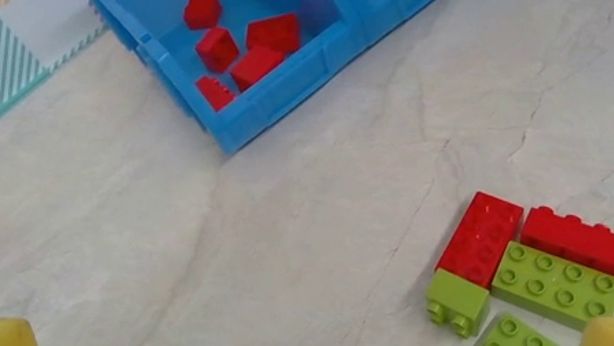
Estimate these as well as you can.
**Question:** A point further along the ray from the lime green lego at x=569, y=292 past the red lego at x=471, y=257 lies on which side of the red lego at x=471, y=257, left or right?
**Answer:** left

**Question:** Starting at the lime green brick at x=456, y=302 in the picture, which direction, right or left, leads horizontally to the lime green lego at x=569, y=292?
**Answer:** right

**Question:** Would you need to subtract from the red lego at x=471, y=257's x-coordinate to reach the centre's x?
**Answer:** yes

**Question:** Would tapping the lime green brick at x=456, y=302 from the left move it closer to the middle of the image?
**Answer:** no

